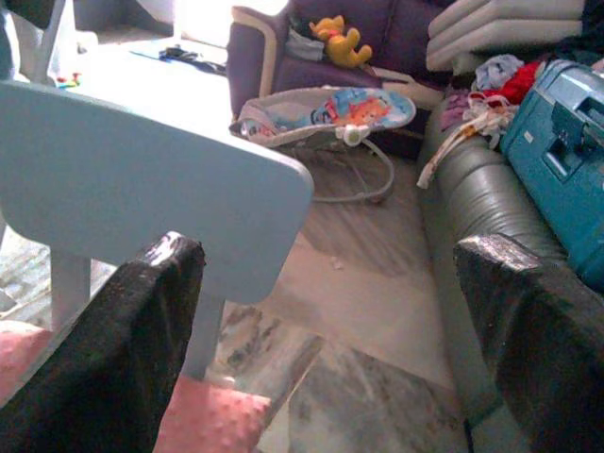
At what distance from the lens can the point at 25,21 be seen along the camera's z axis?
0.703 metres

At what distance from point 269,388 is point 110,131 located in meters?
0.675

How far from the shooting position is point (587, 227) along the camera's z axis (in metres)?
0.640

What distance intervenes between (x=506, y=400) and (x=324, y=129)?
120.2cm

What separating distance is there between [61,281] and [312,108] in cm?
116.3

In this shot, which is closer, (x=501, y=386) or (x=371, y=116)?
(x=501, y=386)

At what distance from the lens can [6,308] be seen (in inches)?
33.51

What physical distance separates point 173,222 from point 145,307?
351 millimetres

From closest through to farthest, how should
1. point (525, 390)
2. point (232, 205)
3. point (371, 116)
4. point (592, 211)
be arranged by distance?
1. point (525, 390)
2. point (232, 205)
3. point (592, 211)
4. point (371, 116)

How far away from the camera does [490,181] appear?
36.28 inches

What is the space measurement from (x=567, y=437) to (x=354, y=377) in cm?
90.3

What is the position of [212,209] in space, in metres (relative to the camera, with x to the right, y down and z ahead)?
(-0.090, -0.013, 0.386)

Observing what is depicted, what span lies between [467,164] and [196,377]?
0.869 m

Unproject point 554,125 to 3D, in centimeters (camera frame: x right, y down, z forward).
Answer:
(53.5, -20.4, 80.4)

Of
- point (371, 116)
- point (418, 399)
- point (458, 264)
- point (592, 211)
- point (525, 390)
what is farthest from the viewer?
point (371, 116)

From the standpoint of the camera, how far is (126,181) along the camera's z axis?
15.20 inches

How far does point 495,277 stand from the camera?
0.270 feet

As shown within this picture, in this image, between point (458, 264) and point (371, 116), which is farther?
point (371, 116)

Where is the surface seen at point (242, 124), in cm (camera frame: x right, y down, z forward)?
(-20.9, -34.3, 133.1)

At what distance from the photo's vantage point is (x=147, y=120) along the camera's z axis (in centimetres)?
36.2

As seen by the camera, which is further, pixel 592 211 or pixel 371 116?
pixel 371 116

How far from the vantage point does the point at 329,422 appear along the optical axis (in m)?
0.822

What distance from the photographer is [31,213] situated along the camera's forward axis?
1.383ft
